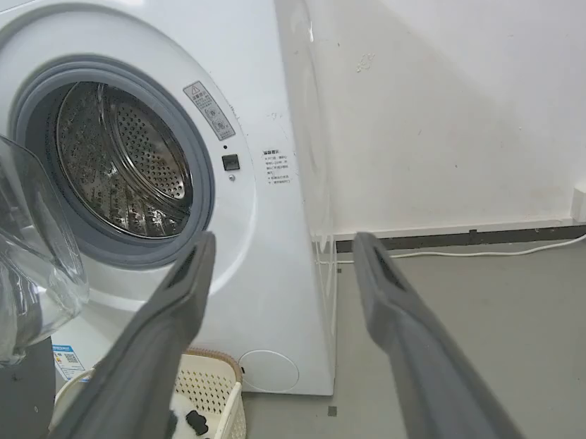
Q: please estimate depth for the spot at x=547, y=149
(in cm)
A: 90.6 centimeters
Q: The spot at x=132, y=27 closer than 80 centimeters to the lens? Answer yes or no.
A: yes
Q: Distance from camera: which is greater, the spot at x=405, y=67 or the spot at x=367, y=215?
A: the spot at x=367, y=215
Q: How far is the spot at x=288, y=386 from me, looking through this camera? (in cm)
A: 64.1 centimeters
